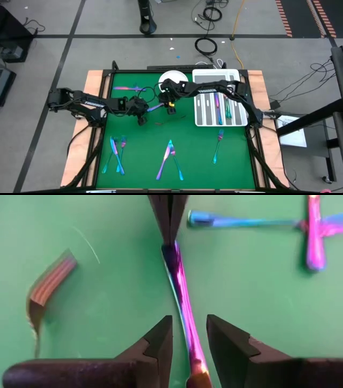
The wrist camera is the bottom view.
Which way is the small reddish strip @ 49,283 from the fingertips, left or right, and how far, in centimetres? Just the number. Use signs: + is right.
-12
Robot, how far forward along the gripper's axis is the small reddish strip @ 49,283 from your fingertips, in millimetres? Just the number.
45
